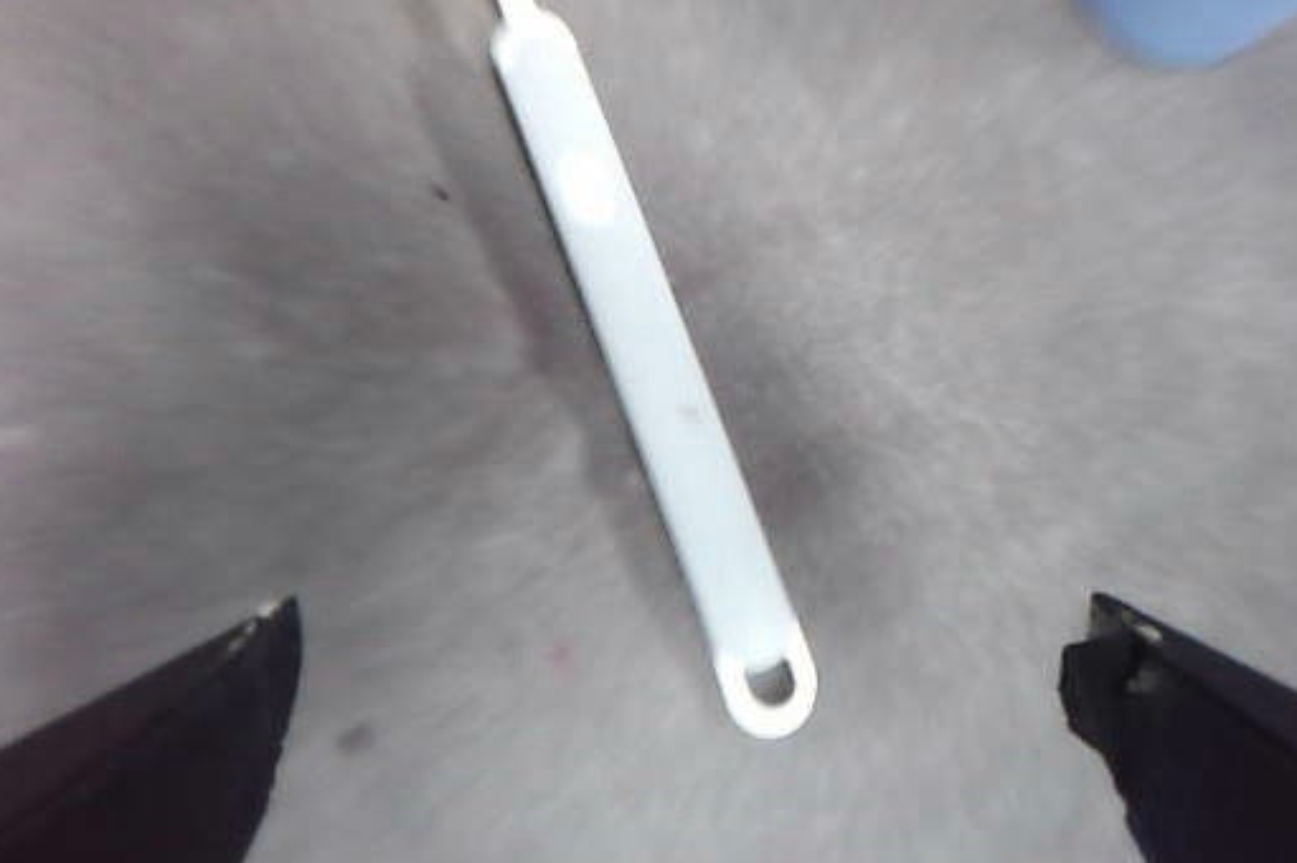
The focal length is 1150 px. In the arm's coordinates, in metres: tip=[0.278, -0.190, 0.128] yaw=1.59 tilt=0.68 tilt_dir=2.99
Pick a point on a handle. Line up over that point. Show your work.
Handle: pixel (689, 460)
Going straight down, the gripper lands at: (623, 730)
Error right in the picture ≈ 0.012 m
Error up in the picture ≈ 0.054 m
Picture right, in the arm's axes = (cos(yaw), sin(yaw)) = (cos(1.59), sin(1.59)) = (-0.019, 1.000)
Picture up, in the arm's axes = (-sin(yaw), cos(yaw)) = (-1.000, -0.019)
Move = error right × picture right + error up × picture up = 0.012 × (-0.019, 1.000) + 0.054 × (-1.000, -0.019) = (-0.054, 0.011) m
New position = tip + move = (0.278, -0.190) + (-0.054, 0.011) = (0.224, -0.179) m
Length of the move = √((-0.054)² + 0.011²) = 0.055 m
Lined up before moving (within 0.02 m)? 0.055 ≥ 0.02, so no
